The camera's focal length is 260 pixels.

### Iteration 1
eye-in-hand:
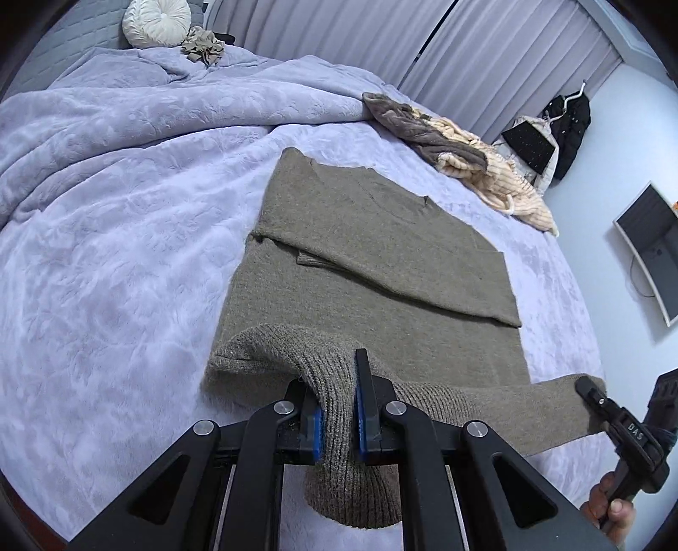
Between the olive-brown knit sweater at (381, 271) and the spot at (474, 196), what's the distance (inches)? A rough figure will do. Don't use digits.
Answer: nineteen inches
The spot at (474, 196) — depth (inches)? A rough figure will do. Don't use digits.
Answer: twenty-four inches

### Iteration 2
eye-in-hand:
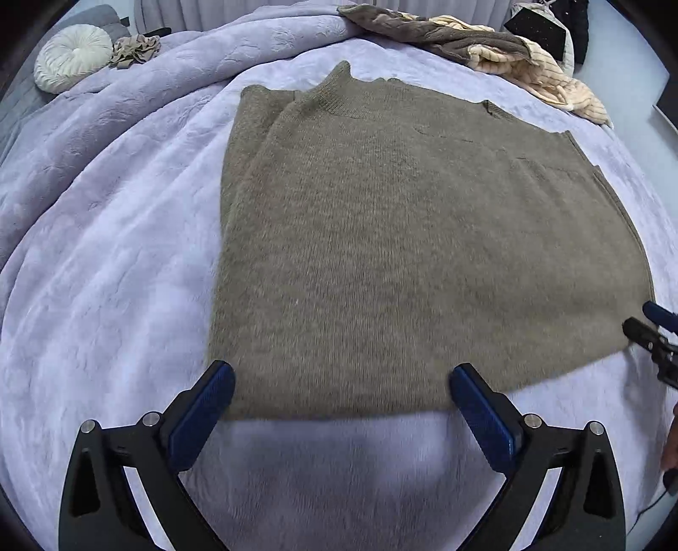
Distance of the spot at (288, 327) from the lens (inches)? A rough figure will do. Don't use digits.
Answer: five inches
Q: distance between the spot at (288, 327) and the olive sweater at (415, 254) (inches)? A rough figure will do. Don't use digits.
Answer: three inches
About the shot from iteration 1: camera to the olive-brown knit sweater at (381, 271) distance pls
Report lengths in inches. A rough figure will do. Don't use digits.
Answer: twelve inches
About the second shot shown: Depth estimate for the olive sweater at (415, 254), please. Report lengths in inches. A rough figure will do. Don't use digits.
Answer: five inches
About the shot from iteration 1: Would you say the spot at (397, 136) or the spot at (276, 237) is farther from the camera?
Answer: the spot at (397, 136)
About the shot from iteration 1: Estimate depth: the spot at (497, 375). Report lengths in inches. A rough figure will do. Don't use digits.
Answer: eleven inches
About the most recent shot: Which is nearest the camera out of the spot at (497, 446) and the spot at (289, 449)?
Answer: the spot at (497, 446)
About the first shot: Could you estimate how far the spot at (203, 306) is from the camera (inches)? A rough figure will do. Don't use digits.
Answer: eight inches
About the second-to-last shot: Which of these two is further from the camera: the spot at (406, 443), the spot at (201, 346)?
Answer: the spot at (201, 346)
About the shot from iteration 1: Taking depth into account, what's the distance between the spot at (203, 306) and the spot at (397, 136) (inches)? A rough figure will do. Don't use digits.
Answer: twenty-six inches
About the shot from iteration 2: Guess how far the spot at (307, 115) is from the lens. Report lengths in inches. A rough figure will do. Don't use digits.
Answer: seven inches
